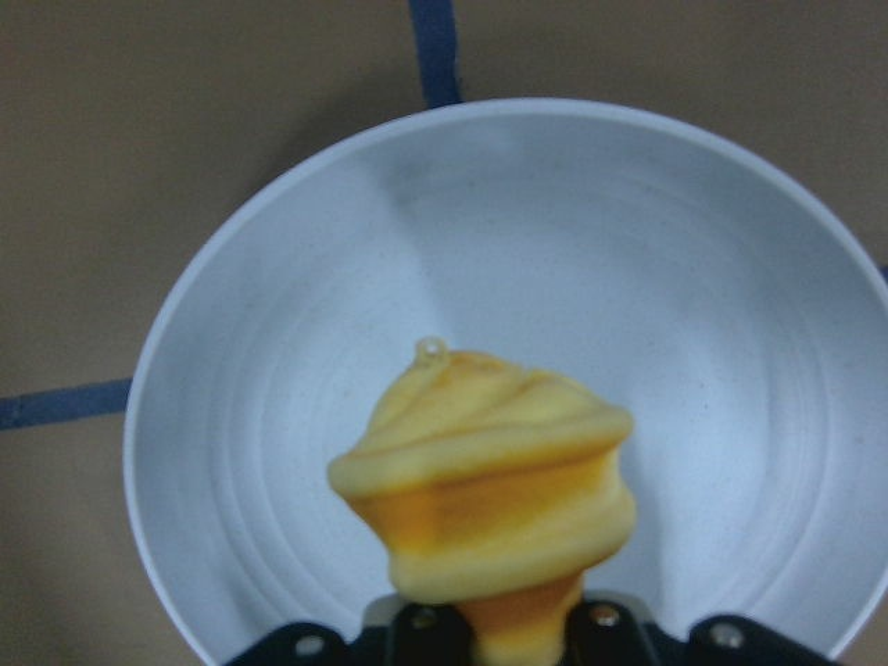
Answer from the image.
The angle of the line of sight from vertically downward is 19 deg.
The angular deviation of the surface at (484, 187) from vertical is 63 deg.
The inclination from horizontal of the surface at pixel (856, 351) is 37 deg.
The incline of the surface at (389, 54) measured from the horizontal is 0 deg.
